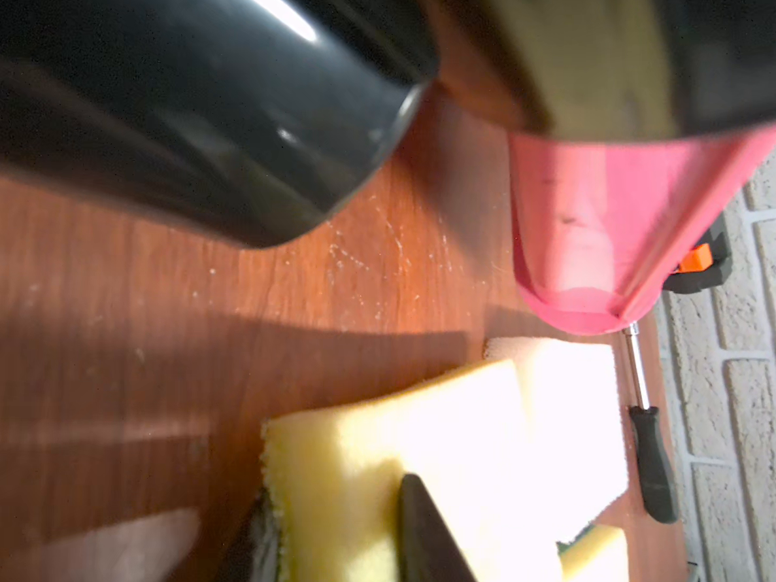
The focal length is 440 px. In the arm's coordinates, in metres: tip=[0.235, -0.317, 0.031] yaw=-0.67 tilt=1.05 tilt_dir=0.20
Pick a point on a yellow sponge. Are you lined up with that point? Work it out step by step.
Yellow sponge: pixel (448, 431)
Where the gripper would land if lowered straight down: (345, 490)
Gap right in the image: about 0.028 m
Gap up in the image: about 0.010 m
Image right, in the arm's axes = (cos(yaw), sin(yaw)) = (cos(-0.67), sin(-0.67)) = (0.784, -0.621)
Image up, in the arm's axes = (-sin(yaw), cos(yaw)) = (0.621, 0.784)
Move = gap right * image right + gap up * image up = 0.028 * (0.784, -0.621) + 0.010 * (0.621, 0.784) = (0.028, -0.010) m
Target = tip + move = (0.235, -0.317) + (0.028, -0.010) = (0.263, -0.327) m
Distance to move = sqrt(0.028^2 + (-0.010)^2) = 0.030 m
Lined up (within 0.02 m)? 0.030 >= 0.02, so no
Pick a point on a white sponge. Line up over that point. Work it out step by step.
White sponge: pixel (565, 371)
Where the gripper would land if lowered straight down: (345, 490)
Gap right in the image: about 0.141 m
Gap up in the image: about 0.022 m
Image right, in the arm's axes = (cos(yaw), sin(yaw)) = (cos(-0.67), sin(-0.67)) = (0.784, -0.621)
Image up, in the arm's axes = (-sin(yaw), cos(yaw)) = (0.621, 0.784)
Move = gap right * image right + gap up * image up = 0.141 * (0.784, -0.621) + 0.022 * (0.621, 0.784) = (0.124, -0.070) m
Target = tip + move = (0.235, -0.317) + (0.124, -0.070) = (0.359, -0.387) m
Distance to move = sqrt(0.124^2 + (-0.070)^2) = 0.142 m
Lined up already (within 0.02 m)? 0.142 >= 0.02, so no
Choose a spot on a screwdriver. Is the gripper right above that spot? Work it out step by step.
Screwdriver: pixel (657, 483)
Where the gripper would land if lowered straight down: (345, 490)
Gap right in the image: about 0.373 m
Gap up in the image: about -0.062 m
Image right, in the arm's axes = (cos(yaw), sin(yaw)) = (cos(-0.67), sin(-0.67)) = (0.784, -0.621)
Image up, in the arm's axes = (-sin(yaw), cos(yaw)) = (0.621, 0.784)
Move = gap right * image right + gap up * image up = 0.373 * (0.784, -0.621) + (-0.062) * (0.621, 0.784) = (0.254, -0.280) m
Target = tip + move = (0.235, -0.317) + (0.254, -0.280) = (0.489, -0.597) m
Distance to move = sqrt(0.254^2 + (-0.280)^2) = 0.378 m
Lined up (within 0.02 m)? 0.378 >= 0.02, so no
